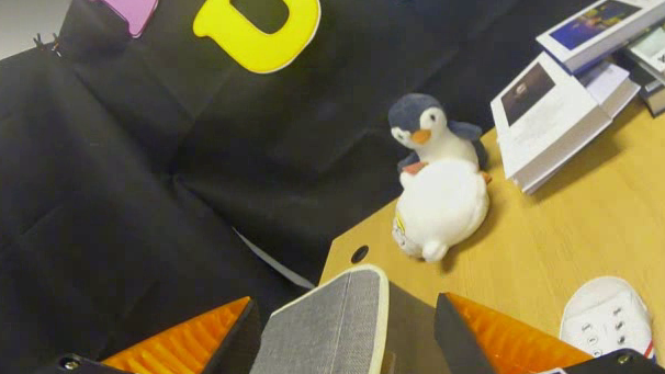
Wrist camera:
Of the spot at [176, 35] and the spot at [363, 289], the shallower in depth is the spot at [363, 289].
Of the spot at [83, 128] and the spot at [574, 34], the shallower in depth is the spot at [574, 34].
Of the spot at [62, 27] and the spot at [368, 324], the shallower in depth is the spot at [368, 324].
